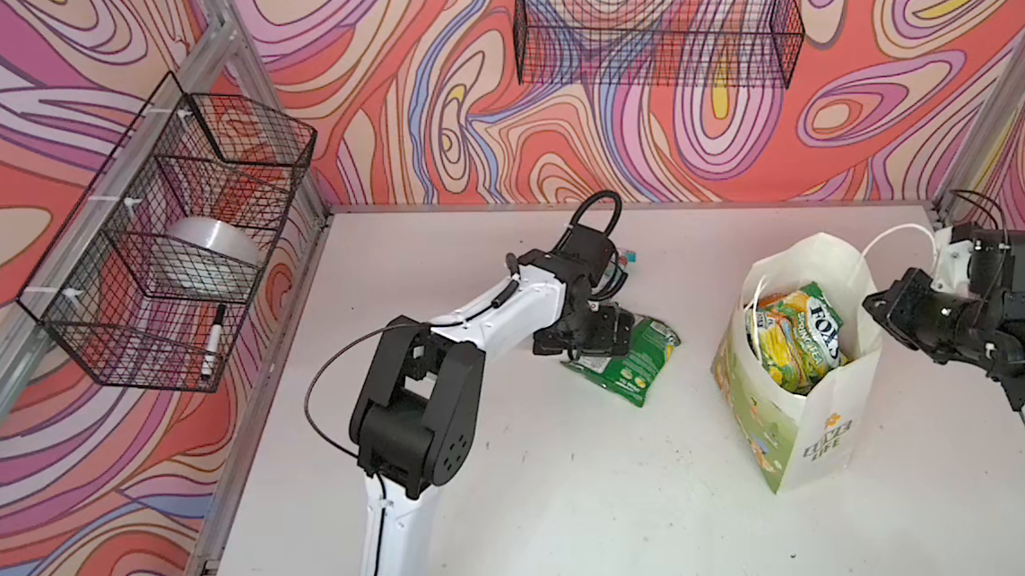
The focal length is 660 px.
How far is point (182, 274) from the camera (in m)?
0.738
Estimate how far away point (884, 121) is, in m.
1.157
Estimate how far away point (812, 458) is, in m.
0.810
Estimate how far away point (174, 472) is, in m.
0.856
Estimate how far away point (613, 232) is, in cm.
92.8
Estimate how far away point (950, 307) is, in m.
0.652
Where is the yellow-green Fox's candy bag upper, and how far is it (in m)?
(796, 333), 0.829 m
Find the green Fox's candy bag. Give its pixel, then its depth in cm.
(631, 374), 97.3 cm
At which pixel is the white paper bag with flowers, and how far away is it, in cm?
(794, 439), 76.5 cm
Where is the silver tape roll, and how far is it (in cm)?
(217, 239), 74.8 cm
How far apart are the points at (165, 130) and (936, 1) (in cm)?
106.7
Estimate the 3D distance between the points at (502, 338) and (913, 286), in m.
0.425
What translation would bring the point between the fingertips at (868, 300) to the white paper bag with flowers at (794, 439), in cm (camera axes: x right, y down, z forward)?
-9.6, 16.0, -2.5
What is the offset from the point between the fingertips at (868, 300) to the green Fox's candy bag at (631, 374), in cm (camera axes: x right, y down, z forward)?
-27.7, 11.8, 18.3
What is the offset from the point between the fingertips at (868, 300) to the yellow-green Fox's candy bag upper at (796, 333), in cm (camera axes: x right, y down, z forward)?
-7.5, 4.4, 3.9
